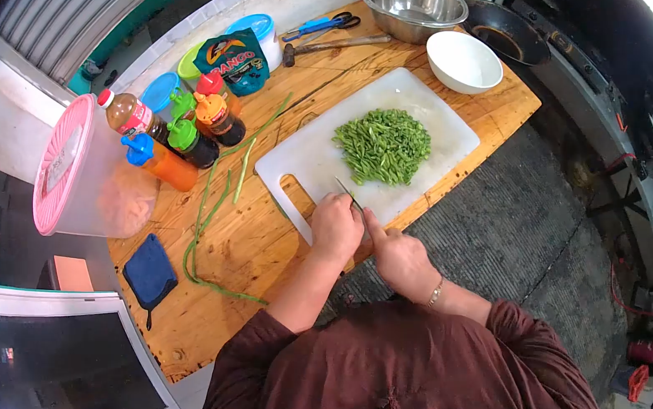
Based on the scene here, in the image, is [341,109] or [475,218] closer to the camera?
[341,109]

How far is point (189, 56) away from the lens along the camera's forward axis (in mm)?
455

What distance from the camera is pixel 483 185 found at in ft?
4.030

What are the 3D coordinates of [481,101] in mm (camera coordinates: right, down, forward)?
(354, -241, 477)

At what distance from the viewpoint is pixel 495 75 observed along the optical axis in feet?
1.321

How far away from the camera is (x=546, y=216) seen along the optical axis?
1142mm

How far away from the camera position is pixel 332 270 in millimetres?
357

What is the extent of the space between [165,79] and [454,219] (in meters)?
1.326

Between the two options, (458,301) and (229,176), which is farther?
(229,176)

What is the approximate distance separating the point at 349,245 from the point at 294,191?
0.547 ft

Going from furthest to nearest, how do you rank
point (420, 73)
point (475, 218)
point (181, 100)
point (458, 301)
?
point (475, 218) > point (420, 73) > point (181, 100) > point (458, 301)

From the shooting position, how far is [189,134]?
413mm

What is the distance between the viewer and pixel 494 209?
119.2 cm

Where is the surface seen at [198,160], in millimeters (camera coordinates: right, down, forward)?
(-278, -96, 500)

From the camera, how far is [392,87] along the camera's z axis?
0.493m

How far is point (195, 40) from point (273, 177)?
40.0 cm

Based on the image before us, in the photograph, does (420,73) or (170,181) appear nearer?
(170,181)

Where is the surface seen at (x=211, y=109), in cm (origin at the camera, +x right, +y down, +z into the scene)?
(-21.2, -17.5, 41.5)

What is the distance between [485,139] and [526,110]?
190 mm

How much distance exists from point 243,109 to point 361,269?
440mm

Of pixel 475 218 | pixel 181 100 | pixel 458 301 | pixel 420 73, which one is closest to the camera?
pixel 458 301

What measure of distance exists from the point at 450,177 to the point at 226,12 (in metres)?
0.625

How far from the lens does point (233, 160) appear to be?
50.8cm
